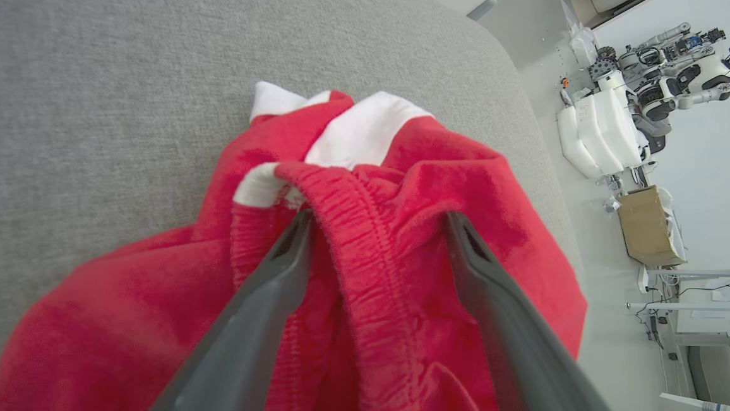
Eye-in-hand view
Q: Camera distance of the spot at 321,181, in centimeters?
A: 9
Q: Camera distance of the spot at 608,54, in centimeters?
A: 260
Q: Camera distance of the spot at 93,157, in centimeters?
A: 10
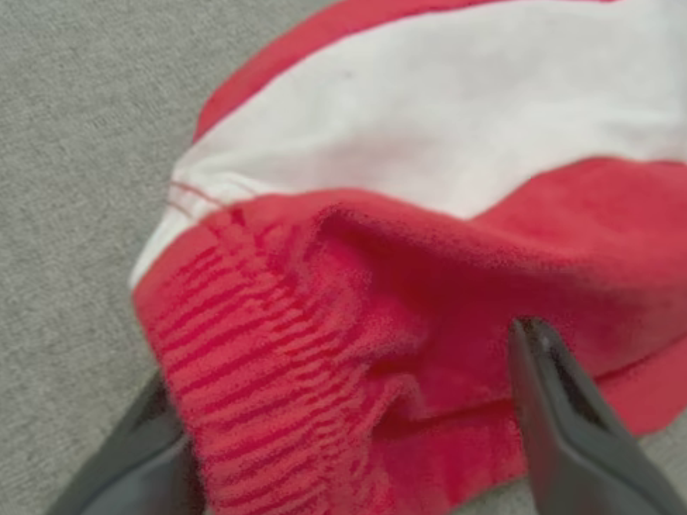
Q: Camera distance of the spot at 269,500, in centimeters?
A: 9
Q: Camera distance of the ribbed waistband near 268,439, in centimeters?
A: 9
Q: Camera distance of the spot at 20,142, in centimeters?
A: 18
